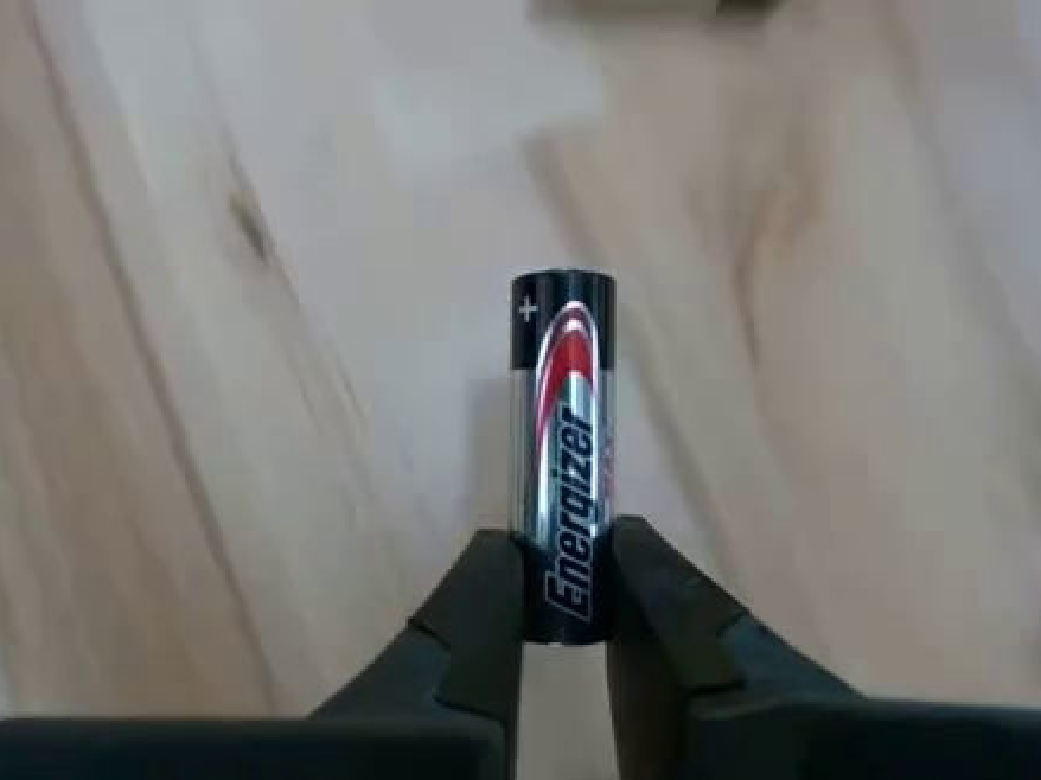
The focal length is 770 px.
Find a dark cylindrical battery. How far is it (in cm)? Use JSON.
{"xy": [563, 297], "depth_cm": 10.1}
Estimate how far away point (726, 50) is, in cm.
14.9
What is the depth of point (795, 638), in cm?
12.9
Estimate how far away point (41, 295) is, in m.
0.13
